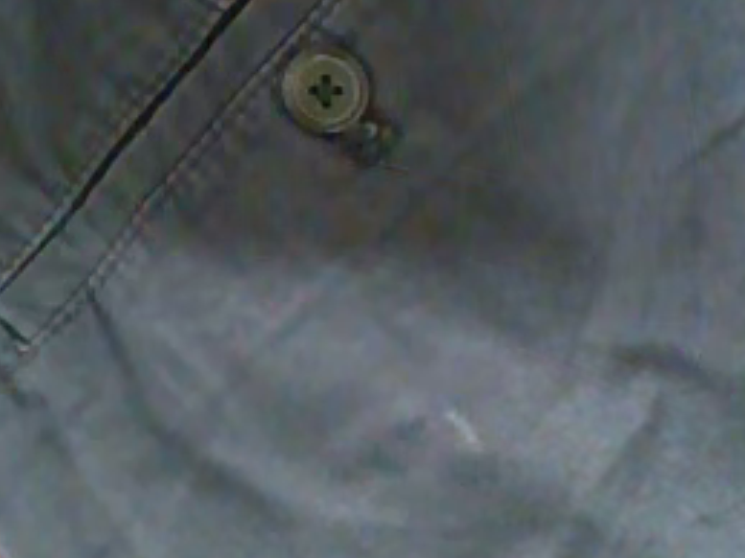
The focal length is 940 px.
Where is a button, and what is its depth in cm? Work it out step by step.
Position in the image: (326, 79)
Opposite edges: (283, 92), (369, 92)
Apparent size = 369 − 283 = 86 px
Actual size ≈ 1.5 cm
Depth = focal length × actual size ÷ apparent size = 940 × 1.5 ÷ 86 = 16.4 cm
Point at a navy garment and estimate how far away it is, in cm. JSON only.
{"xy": [409, 418], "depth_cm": 16.6}
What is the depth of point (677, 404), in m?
0.16
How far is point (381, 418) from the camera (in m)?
0.17
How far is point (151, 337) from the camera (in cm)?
17.1
